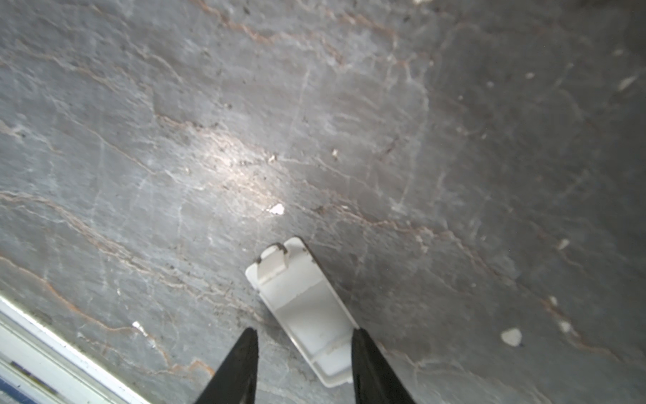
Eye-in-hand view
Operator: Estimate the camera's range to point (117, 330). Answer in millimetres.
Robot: ~109 mm
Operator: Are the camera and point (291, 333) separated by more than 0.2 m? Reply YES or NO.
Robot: NO
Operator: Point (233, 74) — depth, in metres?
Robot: ~0.073 m
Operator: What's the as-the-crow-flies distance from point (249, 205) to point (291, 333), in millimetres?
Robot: ~55 mm
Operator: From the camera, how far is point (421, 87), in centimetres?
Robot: ~7.2 cm
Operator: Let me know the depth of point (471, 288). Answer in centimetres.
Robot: ~9.0 cm
